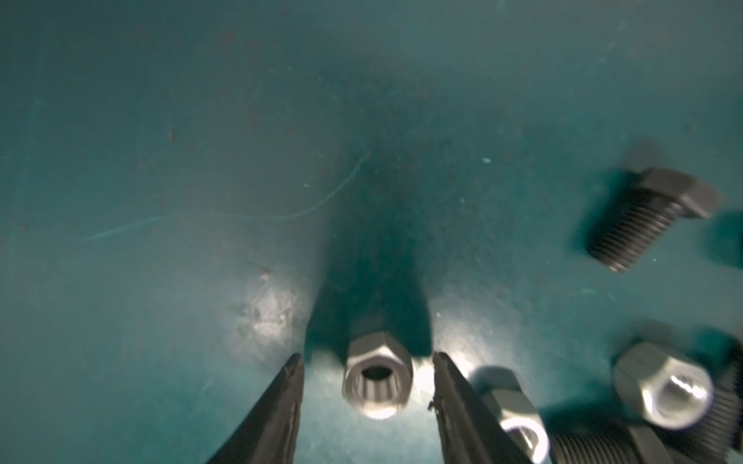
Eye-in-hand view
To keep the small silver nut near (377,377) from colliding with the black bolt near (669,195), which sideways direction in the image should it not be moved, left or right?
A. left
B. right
B
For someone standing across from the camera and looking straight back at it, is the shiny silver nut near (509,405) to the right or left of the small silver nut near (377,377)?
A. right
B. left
B
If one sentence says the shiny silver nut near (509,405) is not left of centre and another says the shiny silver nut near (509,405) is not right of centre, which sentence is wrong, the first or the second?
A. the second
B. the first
A
